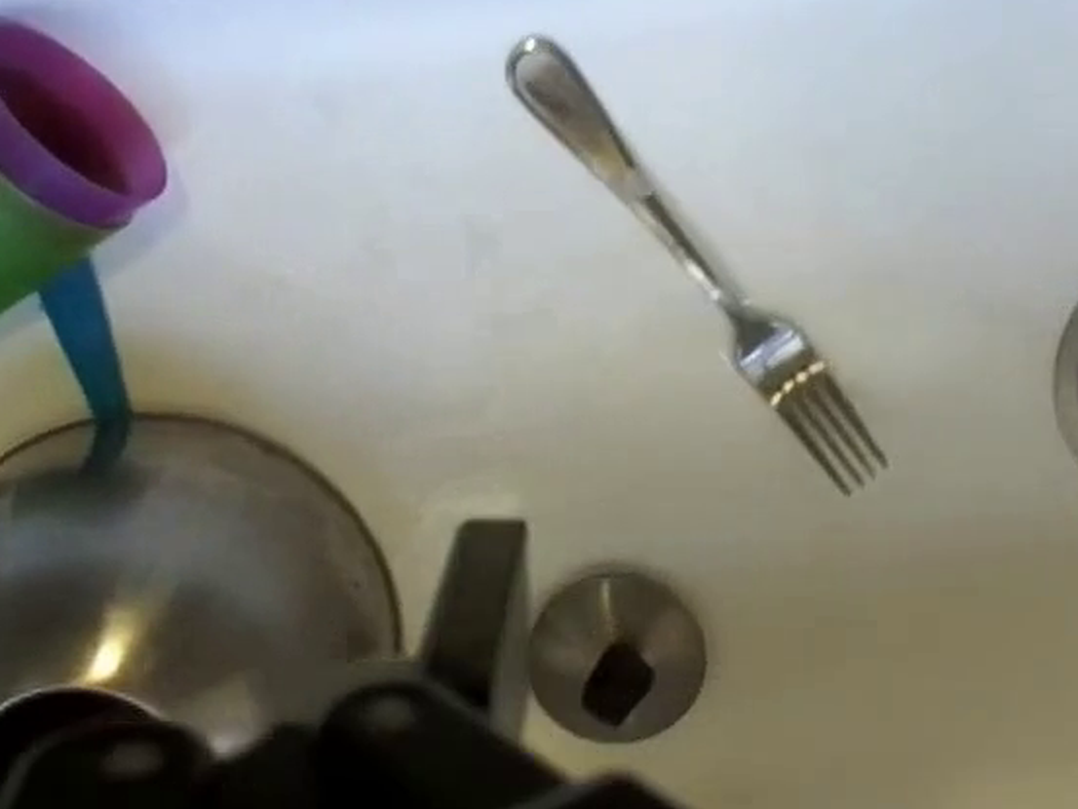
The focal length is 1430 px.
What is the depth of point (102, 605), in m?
0.473
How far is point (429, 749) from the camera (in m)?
0.111
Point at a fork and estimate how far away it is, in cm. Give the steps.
Position in the image: (788, 373)
Edge pixels: (512, 48), (874, 475)
Apparent size = sqrt((874 - 512)^2 + (475 - 48)^2) = 560 px
Physical size ≈ 22.1 cm
Distance from the camera = focal length * physical size / apparent size = 1430 * 22.1 / 560 = 56.4 cm
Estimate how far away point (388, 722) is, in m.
0.113
